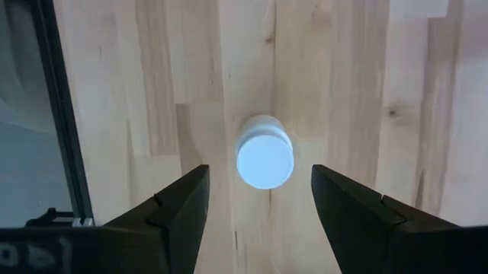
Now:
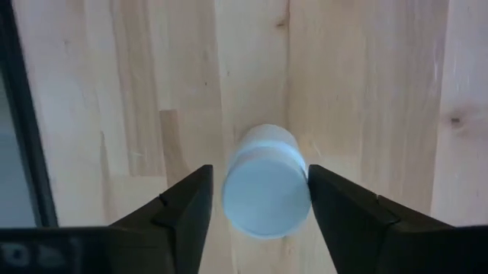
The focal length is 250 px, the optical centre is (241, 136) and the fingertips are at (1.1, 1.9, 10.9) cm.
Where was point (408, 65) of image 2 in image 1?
[360, 72]
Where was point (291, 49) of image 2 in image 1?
[277, 59]
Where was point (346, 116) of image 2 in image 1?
[317, 109]
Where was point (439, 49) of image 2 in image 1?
[381, 61]
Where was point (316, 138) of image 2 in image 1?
[295, 125]
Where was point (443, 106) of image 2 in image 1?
[384, 103]
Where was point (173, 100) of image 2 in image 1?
[186, 94]
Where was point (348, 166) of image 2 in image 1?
[318, 146]
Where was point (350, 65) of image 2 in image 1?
[320, 71]
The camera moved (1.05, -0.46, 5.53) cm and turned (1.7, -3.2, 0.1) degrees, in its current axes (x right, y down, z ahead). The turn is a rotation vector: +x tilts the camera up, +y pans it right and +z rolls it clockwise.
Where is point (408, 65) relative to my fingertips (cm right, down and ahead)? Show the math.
In image 1: (360, 72)
Lens distortion: small
With the camera's turn undone = (360, 72) rotated by (-1.7, 3.2, -0.1) degrees = (377, 78)
Parallax in x = 377 - 408 = -31 px
Pixels from centre = 377 - 241 = 136 px
Depth = (focal length · move right - pixels from centre · move ahead) / parallax = (250 · 1.05 - 136 · 5.53) / (-31) = (262.5 - 752.08) / (-31) = -489.58 / (-31) = 15.8 cm
Right of the camera ≈ 10.7 cm
Down from the camera ≈ -4.6 cm
Offset = (right, down, depth) - fingertips = (10.7, -4.6, 15.8) - (1.1, 1.9, 10.9) = (9.6, -6.5, 4.9) cm
Would the fingertips close on that exact spot? no
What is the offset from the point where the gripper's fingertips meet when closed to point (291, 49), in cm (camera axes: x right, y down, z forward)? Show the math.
In image 1: (277, 59)
Lens distortion: small
With the camera's turn undone = (277, 59) rotated by (-1.7, 3.2, -0.1) degrees = (291, 66)
Parallax in y = 66 - 49 = 17 px
Pixels from centre = 66 - 136 = -70 px
Depth = (focal length · move down - pixels from centre · move ahead) / parallax = (250 · (-0.46) - (-70) · 5.53) / 17 = (-115 - (-387.1)) / 17 = 272.1 / 17 = 16.0 cm
Right of the camera = (x - centre x) · depth / focal length = (291 - 241) · 16.0 / 250 = 3.2 cm
Down from the camera = (y - centre y) · depth / focal length = (49 - 136) · 16.0 / 250 = -5.6 cm
Offset = (right, down, depth) - fingertips = (3.2, -5.6, 16.0) - (1.1, 1.9, 10.9) = (2.1, -7.5, 5.1) cm
Would the fingertips close on that exact spot? no
